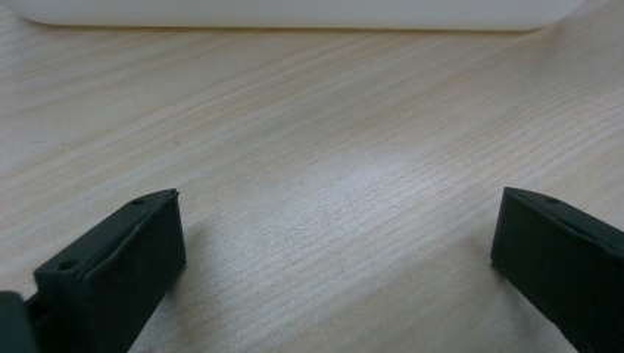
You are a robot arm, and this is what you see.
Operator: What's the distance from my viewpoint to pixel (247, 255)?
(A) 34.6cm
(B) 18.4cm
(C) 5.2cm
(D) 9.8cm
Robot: (D) 9.8cm
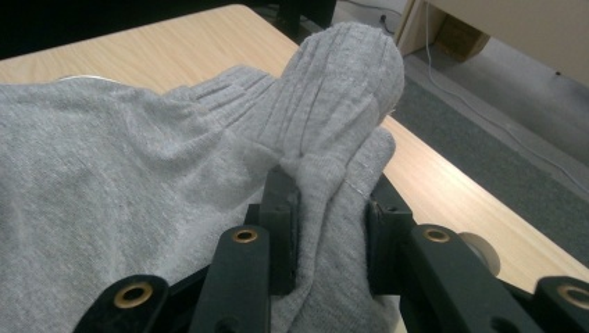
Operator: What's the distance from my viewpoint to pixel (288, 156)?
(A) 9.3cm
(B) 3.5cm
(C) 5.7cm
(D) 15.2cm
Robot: (A) 9.3cm
